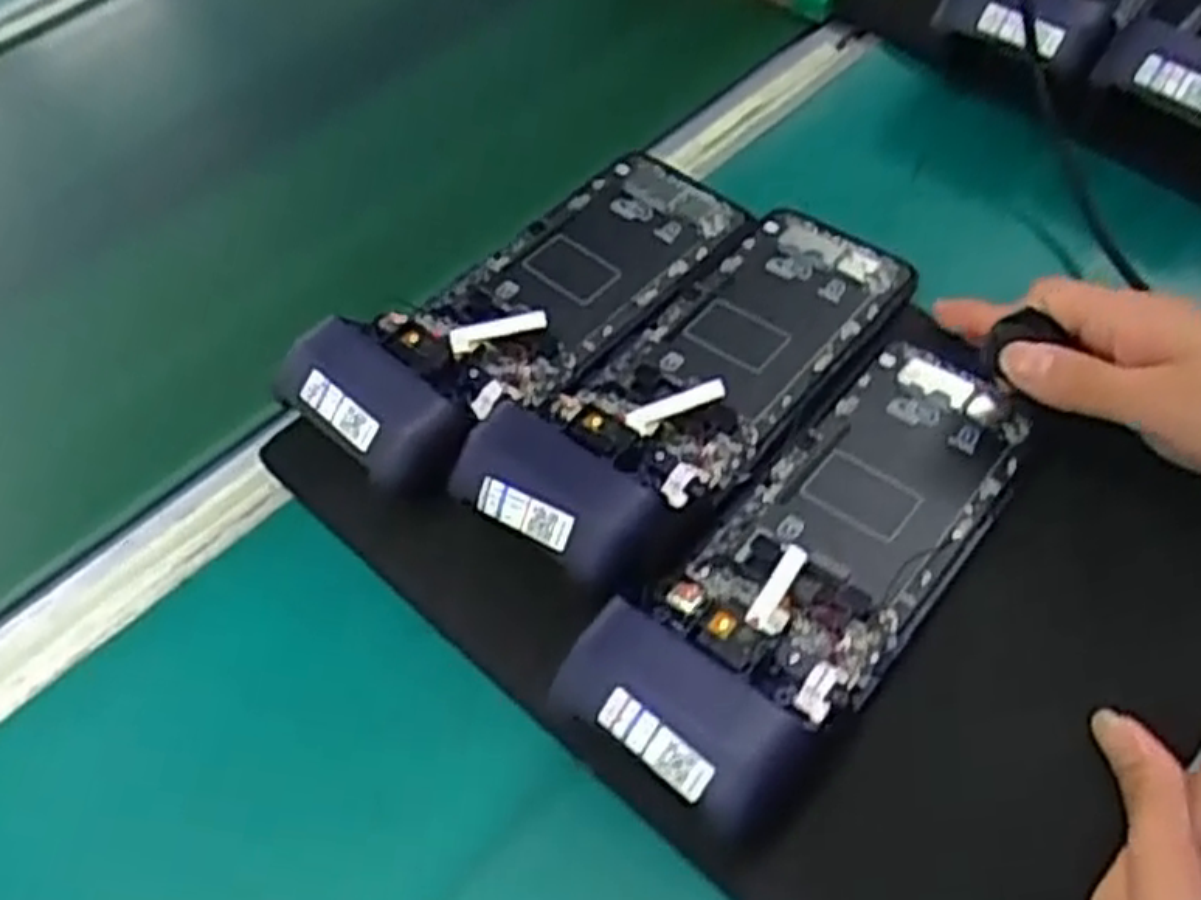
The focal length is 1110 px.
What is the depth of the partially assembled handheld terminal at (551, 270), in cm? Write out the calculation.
Edges: (335, 443), (670, 166)
Physical span ≈ 18.8 cm
Span in the image = √((670 - 335)² + (443 - 166)²) = 435 px
Depth = focal length × physical span / span in the image = 1110 × 18.8 / 435 = 48.0 cm
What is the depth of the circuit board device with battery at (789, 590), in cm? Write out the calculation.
Edges: (968, 370), (639, 766)
Physical span ≈ 18.6 cm
Span in the image = √((968 - 639)² + (766 - 370)²) = 515 px
Depth = focal length × physical span / span in the image = 1110 × 18.6 / 515 = 40.1 cm
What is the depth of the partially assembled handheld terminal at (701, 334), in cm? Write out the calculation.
Edges: (819, 222), (535, 542)
Physical span ≈ 17.3 cm
Span in the image = √((819 - 535)² + (542 - 222)²) = 428 px
Depth = focal length × physical span / span in the image = 1110 × 17.3 / 428 = 44.9 cm
